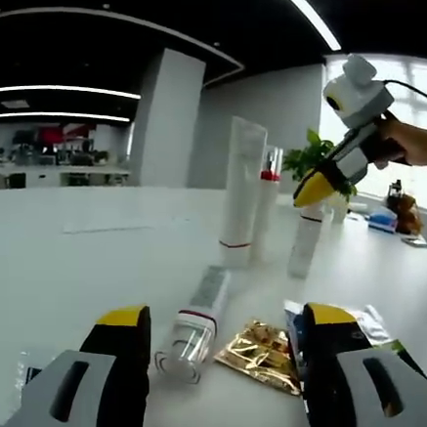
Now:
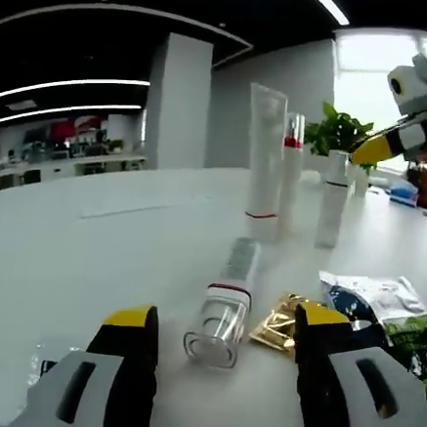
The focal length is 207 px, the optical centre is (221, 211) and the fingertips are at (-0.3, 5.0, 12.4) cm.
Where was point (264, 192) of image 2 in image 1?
[238, 222]
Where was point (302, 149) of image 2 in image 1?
[279, 182]
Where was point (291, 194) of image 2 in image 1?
[265, 225]
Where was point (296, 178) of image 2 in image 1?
[271, 209]
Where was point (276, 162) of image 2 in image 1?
[252, 195]
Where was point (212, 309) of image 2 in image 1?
[180, 332]
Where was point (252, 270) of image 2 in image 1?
[220, 297]
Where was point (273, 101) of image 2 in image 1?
[252, 134]
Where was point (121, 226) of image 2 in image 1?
[103, 246]
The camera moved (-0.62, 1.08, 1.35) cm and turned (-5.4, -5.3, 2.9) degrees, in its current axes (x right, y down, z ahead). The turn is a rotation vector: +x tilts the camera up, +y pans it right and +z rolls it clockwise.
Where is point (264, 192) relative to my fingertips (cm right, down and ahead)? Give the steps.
Same point in image 1: (238, 222)
Lens distortion: small
Corrected for the turn = (238, 222) rotated by (5.4, 5.3, -2.9) degrees = (258, 201)
Shift in y = 201 − 192 = 9 px, too small to triangulate
Depth by eye ≈ 23.3 cm
Right of the camera = (x − centre x) × depth ÷ focal length = (264 − 221) × 23.3 ÷ 207 = 4.8 cm
Down from the camera = (y − centre y) × depth ÷ focal length = (192 − 211) × 23.3 ÷ 207 = -2.1 cm
Offset = (right, down, depth) − fingertips = (4.8, -2.1, 23.3) − (-0.3, 5.0, 12.4) = (5.1, -7.1, 10.9) cm
Between the fingers? no
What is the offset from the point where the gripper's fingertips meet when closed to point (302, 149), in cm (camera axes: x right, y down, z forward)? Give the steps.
Same point in image 1: (279, 182)
Lens distortion: too large to triangulate
Depth by eye ≈ 25.6 cm
Right of the camera ≈ 10.9 cm
Down from the camera ≈ -8.3 cm
Offset = (right, down, depth) − fingertips = (10.9, -8.3, 25.6) − (-0.3, 5.0, 12.4) = (11.2, -13.3, 13.2) cm
Between the fingers? no
